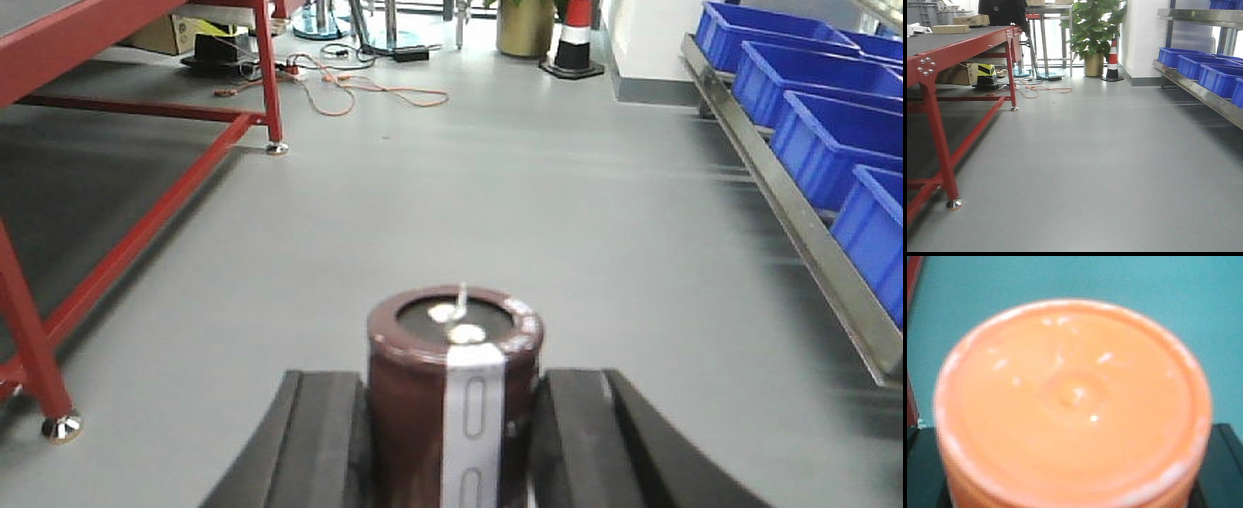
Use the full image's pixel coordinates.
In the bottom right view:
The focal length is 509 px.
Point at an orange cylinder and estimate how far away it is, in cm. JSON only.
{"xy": [1071, 396], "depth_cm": 9.6}
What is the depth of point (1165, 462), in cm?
8.5
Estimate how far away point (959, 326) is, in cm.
171.7
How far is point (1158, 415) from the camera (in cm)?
9.2
